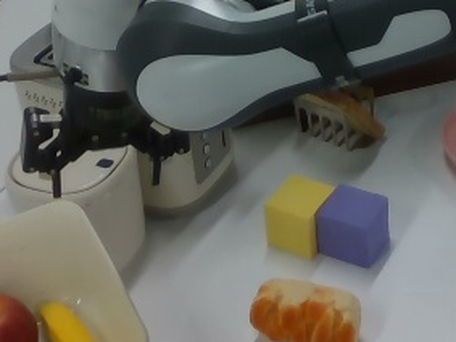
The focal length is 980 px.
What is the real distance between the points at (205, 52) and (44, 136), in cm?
27.7
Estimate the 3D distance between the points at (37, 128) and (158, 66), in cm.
24.3
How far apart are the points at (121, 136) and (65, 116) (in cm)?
5.2
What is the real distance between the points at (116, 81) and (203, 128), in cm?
13.8
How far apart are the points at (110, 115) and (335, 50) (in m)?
0.262
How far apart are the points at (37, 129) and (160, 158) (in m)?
0.124
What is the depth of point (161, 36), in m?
0.628
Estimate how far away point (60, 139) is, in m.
0.877
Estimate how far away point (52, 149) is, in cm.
88.6
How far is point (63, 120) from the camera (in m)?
0.842
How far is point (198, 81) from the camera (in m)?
0.627
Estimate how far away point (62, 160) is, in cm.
87.0
